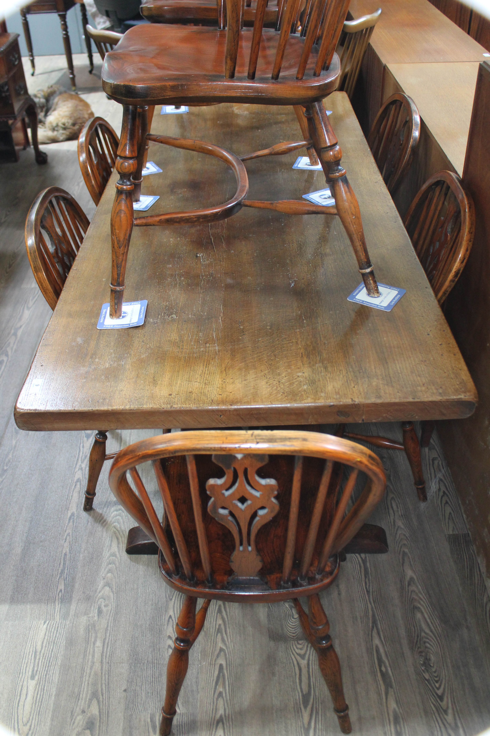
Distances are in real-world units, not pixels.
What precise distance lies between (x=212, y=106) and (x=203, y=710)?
1.97m

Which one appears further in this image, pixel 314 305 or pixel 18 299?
pixel 18 299

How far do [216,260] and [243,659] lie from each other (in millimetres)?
954

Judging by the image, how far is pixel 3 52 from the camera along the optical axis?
10.0ft

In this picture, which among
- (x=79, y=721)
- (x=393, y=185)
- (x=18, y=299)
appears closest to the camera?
(x=79, y=721)

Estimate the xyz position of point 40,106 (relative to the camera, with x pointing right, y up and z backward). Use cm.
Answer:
(-148, 189, -412)

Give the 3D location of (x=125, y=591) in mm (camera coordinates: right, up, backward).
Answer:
(-314, -585, -1489)

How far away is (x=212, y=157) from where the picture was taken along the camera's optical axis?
1.82 m

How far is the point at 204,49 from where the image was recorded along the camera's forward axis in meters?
1.30

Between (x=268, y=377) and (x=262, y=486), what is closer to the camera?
(x=262, y=486)

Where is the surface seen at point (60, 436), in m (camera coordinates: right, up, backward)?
(-0.63, -0.24, -1.95)

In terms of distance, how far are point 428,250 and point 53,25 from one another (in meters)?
5.35

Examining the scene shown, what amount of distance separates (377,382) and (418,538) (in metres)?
0.75

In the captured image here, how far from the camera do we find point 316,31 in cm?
108

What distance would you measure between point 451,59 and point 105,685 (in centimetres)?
261

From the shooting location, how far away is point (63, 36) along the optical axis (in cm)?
446

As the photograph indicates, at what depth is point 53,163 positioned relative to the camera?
364 cm

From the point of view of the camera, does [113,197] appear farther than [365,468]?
Yes

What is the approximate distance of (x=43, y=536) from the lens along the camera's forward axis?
1.63 metres

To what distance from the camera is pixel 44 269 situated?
52.7 inches

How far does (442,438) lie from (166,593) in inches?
36.9

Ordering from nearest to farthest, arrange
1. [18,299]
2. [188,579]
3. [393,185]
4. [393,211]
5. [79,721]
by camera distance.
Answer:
[188,579], [79,721], [393,211], [393,185], [18,299]

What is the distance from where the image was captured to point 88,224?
1.69 meters
